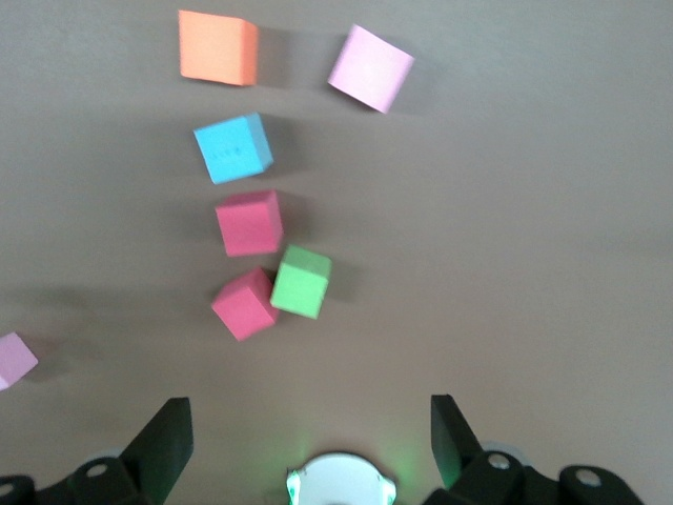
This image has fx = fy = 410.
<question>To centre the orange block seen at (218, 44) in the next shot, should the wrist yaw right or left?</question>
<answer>left</answer>
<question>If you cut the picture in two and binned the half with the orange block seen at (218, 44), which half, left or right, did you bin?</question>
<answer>left</answer>
